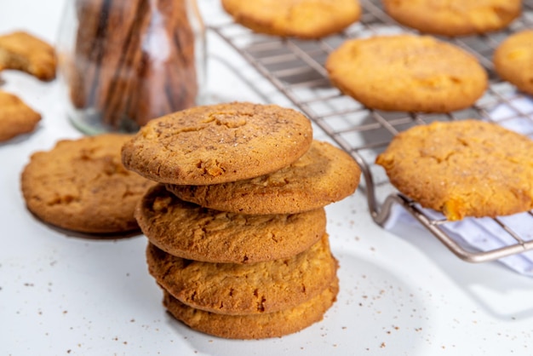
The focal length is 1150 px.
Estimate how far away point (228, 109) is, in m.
0.477
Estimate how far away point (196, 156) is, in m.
0.434
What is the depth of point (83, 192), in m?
0.533
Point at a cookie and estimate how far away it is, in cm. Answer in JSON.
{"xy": [283, 185], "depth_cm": 44.6}
